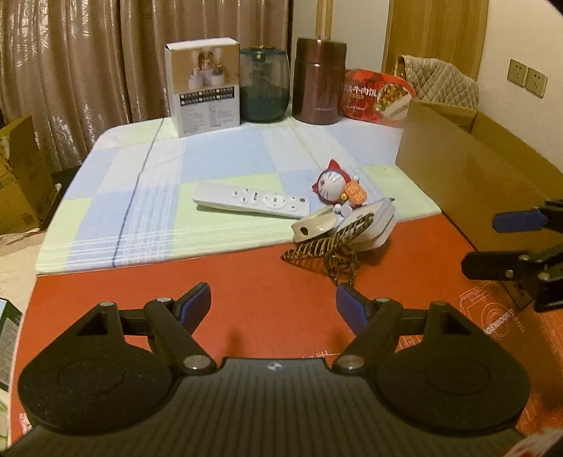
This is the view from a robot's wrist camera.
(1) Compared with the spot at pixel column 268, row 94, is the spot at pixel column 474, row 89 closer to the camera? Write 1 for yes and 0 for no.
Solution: 0
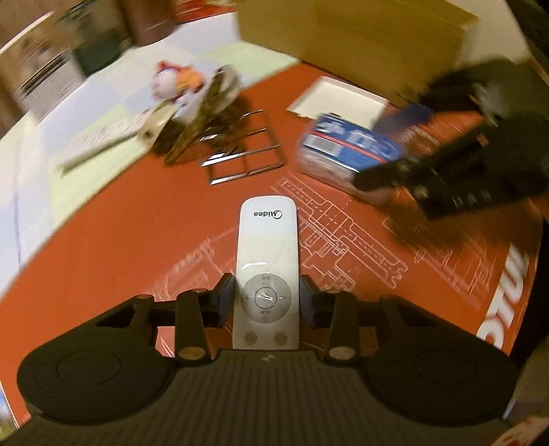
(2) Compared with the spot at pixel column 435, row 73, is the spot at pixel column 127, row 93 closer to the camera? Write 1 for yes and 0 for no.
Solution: 0
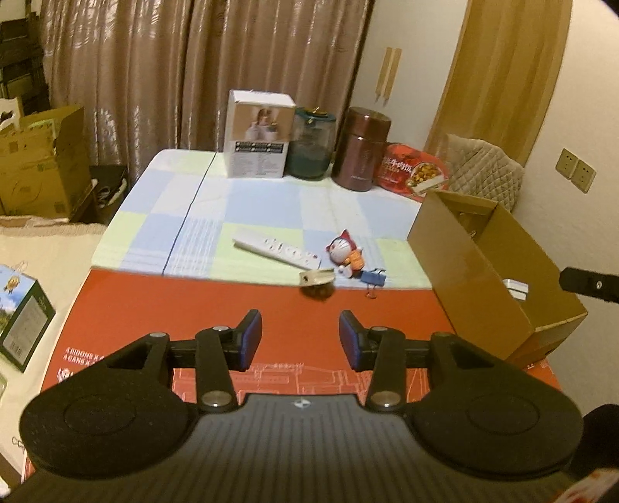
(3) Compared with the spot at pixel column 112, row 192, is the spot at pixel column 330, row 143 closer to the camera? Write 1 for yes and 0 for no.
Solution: 1
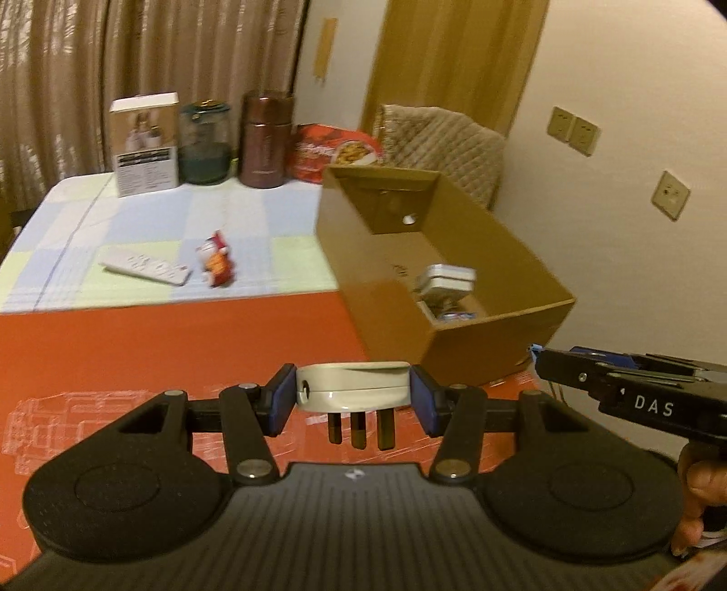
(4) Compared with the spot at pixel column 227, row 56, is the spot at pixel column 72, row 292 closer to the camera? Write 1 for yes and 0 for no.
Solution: 1
